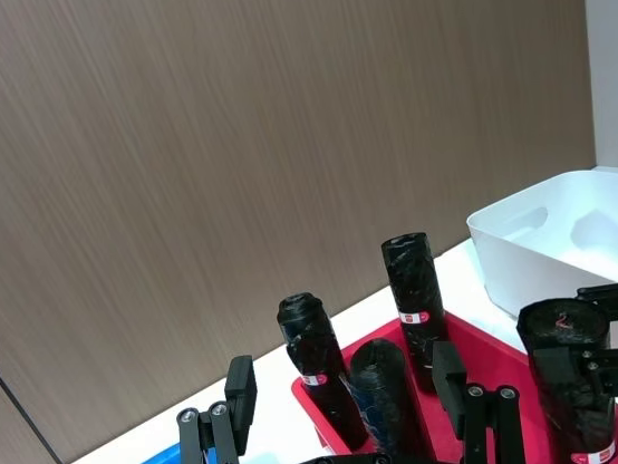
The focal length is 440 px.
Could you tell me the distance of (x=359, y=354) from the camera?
0.286 metres

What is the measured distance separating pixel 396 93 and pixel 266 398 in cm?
44.8

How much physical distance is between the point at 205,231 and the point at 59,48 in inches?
9.76

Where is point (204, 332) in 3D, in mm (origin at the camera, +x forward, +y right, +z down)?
(579, -135, 131)

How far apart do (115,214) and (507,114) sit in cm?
61.9

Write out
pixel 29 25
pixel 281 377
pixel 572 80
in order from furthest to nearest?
pixel 572 80, pixel 281 377, pixel 29 25

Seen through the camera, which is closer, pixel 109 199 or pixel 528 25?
pixel 109 199

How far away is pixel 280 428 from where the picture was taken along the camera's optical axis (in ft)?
1.601

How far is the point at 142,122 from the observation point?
0.496 metres

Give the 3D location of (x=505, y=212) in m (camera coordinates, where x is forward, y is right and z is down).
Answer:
(0.555, 0.253, -0.025)

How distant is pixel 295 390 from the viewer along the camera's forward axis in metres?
0.419

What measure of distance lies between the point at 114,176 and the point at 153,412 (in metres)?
0.302

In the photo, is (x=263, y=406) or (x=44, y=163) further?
(x=263, y=406)

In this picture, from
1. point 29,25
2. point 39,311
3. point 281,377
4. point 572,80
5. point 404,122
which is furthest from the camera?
point 572,80

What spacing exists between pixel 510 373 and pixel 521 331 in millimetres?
148

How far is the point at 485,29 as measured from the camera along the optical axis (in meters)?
0.664

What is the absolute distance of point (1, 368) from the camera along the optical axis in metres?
0.491

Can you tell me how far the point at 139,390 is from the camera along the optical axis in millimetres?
560

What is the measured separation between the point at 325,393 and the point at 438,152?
433 mm

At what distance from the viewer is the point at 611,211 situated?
21.47 inches

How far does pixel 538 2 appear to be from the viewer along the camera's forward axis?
0.695m

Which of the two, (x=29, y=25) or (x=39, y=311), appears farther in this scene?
(x=39, y=311)

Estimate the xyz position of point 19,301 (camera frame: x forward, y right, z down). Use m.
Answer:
(0.484, -0.312, 0.075)
